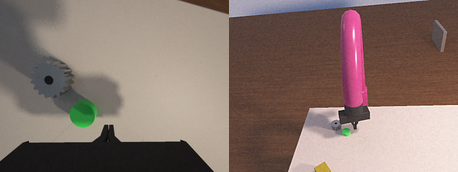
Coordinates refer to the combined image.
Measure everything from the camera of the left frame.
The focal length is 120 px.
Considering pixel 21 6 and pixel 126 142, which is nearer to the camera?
pixel 126 142

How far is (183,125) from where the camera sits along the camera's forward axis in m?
0.181

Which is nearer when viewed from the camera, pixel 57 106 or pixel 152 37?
pixel 152 37

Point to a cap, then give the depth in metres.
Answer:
(83, 113), 0.168 metres

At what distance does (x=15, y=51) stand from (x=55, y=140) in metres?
0.143

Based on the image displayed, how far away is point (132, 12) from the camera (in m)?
0.156

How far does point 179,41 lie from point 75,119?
0.174 m

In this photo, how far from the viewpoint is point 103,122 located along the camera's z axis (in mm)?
186

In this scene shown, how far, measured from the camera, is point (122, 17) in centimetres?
15.8

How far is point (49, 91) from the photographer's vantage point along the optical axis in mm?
156

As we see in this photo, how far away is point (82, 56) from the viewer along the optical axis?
0.169 metres

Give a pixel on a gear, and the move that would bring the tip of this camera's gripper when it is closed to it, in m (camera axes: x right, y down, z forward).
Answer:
(47, 80), offset (-0.080, -0.061, 0.005)

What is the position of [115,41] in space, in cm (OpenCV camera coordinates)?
(0.1, -5.9, 16.4)

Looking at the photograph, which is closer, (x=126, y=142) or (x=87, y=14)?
(x=126, y=142)

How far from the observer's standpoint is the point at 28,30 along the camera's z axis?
0.545ft

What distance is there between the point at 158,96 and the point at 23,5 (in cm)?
21.7

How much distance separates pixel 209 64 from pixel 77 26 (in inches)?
7.16

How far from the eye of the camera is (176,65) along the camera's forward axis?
166mm

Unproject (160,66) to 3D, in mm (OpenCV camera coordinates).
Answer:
(62, -26, 167)
